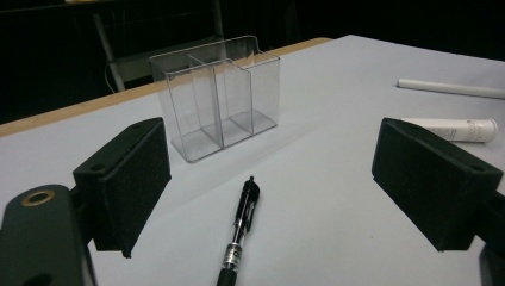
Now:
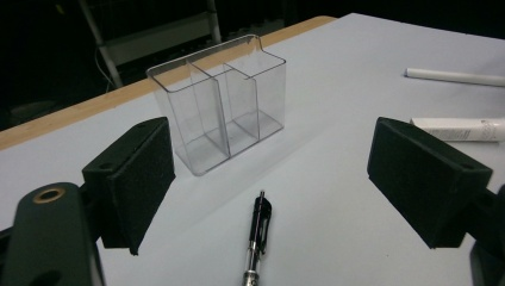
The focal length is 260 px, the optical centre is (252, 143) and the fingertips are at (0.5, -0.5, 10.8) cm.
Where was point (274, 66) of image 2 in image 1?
[268, 61]
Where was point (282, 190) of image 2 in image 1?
[272, 178]
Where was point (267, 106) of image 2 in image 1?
[262, 106]
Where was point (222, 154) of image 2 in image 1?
[215, 145]
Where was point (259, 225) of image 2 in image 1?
[246, 205]
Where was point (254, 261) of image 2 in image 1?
[238, 236]
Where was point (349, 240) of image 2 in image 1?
[335, 222]
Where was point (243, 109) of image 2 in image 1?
[238, 109]
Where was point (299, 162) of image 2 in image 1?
[290, 155]
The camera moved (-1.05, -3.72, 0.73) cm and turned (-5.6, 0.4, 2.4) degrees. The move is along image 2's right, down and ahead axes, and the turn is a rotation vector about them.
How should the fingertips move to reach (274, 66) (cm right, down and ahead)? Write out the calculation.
Same point in image 1: (268, 61)
Lens distortion: small
Corrected for the turn = (268, 61) rotated by (5.6, -0.4, -2.4) degrees = (263, 32)
Shift in y = 32 − 66 = -34 px
Pixels from centre = 32 − 143 = -111 px
Depth = (focal length × move down − pixels from centre × move ahead) / shift = (260 × (-3.72) − (-111) × 0.73) / (-34) = (-967.2 − (-81.03)) / (-34) = -886.17 / (-34) = 26.1 cm
Right of the camera = (x − centre x) × depth / focal length = (274 − 252) × 26.1 / 260 = 2.2 cm
Down from the camera = (y − centre y) × depth / focal length = (66 − 143) × 26.1 / 260 = -7.7 cm
Offset = (right, down, depth) − fingertips = (2.2, -7.7, 26.1) − (0.5, -0.5, 10.8) = (1.7, -7.2, 15.3) cm
Would the fingertips close on that exact spot? no
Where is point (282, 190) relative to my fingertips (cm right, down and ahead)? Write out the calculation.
Same point in image 1: (272, 178)
Lens distortion: small
Corrected for the turn = (272, 178) rotated by (5.6, -0.4, -2.4) degrees = (271, 152)
Shift in y = 152 − 190 = -38 px
Pixels from centre = 152 − 143 = 9 px
Depth = (focal length × move down − pixels from centre × move ahead) / shift = (260 × (-3.72) − 9 × 0.73) / (-38) = (-967.2 − 6.57) / (-38) = -973.77 / (-38) = 25.6 cm
Right of the camera = (x − centre x) × depth / focal length = (282 − 252) × 25.6 / 260 = 3.0 cm
Down from the camera = (y − centre y) × depth / focal length = (190 − 143) × 25.6 / 260 = 4.6 cm
Offset = (right, down, depth) − fingertips = (3.0, 4.6, 25.6) − (0.5, -0.5, 10.8) = (2.5, 5.1, 14.8) cm
Would the fingertips close on that exact spot? no
